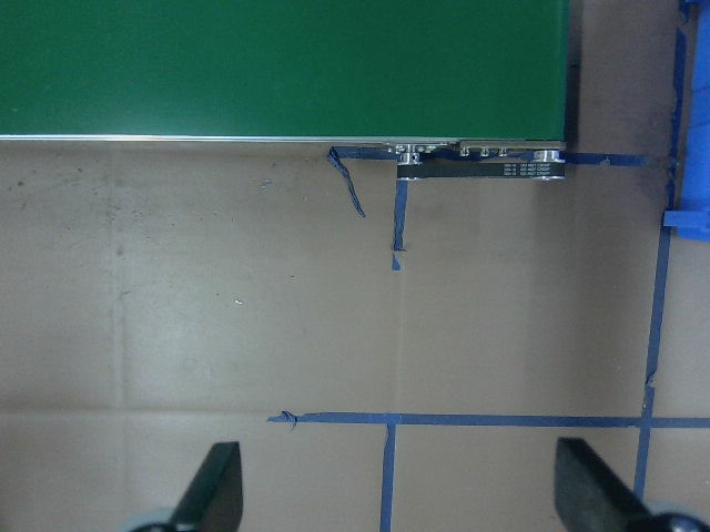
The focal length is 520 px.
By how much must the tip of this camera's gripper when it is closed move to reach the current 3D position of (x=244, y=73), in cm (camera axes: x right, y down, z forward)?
(-9.4, -19.8, 21.5)

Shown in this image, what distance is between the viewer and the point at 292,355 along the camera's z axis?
470 millimetres

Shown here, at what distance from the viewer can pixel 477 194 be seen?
1.498 feet

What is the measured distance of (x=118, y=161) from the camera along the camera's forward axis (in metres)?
0.45

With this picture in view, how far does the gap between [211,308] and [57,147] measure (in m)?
0.19

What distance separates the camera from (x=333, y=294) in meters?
0.46

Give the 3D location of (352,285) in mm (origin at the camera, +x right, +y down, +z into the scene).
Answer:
(-5, 17, 464)

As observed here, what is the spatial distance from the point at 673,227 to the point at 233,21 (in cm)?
41.0

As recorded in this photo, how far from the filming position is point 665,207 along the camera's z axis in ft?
1.51

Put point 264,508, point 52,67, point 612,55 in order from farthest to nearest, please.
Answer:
1. point 264,508
2. point 612,55
3. point 52,67

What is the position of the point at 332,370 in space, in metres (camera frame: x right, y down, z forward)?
(-0.023, 0.096, 0.472)

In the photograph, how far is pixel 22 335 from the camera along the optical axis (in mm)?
462

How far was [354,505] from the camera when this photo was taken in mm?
488

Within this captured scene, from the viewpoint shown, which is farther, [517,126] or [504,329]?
[504,329]

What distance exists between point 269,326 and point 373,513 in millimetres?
205

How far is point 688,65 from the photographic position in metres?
0.45

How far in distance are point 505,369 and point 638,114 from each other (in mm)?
255

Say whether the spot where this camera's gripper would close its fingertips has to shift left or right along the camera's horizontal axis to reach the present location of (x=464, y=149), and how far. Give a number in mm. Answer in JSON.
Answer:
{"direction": "right", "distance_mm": 67}

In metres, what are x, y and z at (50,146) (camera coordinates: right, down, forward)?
(-0.265, -0.103, 0.443)

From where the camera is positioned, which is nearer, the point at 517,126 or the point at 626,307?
the point at 517,126

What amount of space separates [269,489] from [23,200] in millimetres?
341

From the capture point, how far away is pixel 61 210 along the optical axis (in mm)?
450

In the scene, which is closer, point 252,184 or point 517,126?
point 517,126

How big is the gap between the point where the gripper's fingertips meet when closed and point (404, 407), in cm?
32.8

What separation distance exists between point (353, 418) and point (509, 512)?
177 millimetres

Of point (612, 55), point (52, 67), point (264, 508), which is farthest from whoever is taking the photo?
point (264, 508)

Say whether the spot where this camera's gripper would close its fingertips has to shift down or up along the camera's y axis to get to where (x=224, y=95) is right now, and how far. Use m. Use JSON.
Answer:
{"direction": "up", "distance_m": 0.182}
